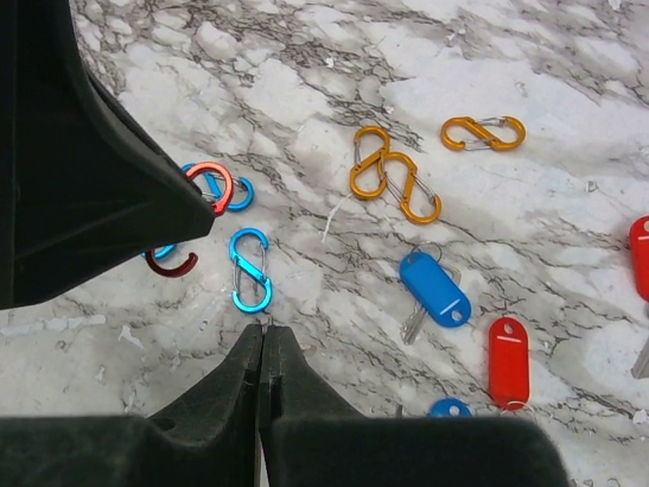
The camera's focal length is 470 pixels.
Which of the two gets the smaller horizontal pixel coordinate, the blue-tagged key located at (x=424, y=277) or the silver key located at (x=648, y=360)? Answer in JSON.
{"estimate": "the blue-tagged key"}
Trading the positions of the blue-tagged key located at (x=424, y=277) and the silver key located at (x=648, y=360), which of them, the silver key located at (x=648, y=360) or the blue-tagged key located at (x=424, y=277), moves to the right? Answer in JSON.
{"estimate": "the blue-tagged key"}
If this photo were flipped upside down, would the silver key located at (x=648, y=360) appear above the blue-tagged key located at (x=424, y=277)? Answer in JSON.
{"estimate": "yes"}
